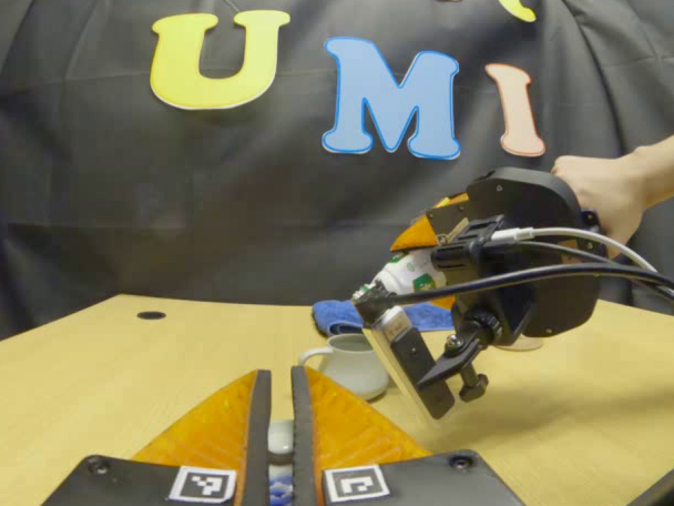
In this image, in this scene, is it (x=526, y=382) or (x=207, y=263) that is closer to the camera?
(x=526, y=382)

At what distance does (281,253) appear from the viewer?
2.516 ft

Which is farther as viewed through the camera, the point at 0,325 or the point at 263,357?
the point at 0,325

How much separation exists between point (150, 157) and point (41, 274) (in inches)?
16.57

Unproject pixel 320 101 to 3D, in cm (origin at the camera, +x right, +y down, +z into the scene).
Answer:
(-2.6, -38.5, 72.4)

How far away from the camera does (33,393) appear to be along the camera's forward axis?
0.809 feet

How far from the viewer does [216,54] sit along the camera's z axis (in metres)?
0.663

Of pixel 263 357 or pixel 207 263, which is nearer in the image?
pixel 263 357

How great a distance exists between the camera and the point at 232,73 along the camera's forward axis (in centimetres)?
67.4

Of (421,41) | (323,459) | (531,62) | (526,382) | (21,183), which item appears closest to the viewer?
(323,459)

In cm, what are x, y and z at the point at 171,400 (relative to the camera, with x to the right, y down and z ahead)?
(-17.0, 19.0, 32.3)

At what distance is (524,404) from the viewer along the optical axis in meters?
0.342

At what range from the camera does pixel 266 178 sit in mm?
727

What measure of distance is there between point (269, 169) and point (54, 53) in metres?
0.686

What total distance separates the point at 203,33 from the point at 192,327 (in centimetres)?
76.2

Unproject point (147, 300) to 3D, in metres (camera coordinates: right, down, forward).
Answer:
(-0.419, 0.133, 0.706)

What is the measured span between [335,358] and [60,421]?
0.298 meters

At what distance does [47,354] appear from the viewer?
0.346m

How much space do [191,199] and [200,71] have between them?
13.53 inches

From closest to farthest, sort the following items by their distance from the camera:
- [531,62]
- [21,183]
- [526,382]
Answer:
[526,382] → [21,183] → [531,62]

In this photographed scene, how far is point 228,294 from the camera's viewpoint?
0.762m

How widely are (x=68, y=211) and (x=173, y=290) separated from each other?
1.057ft

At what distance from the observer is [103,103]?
59.4 cm
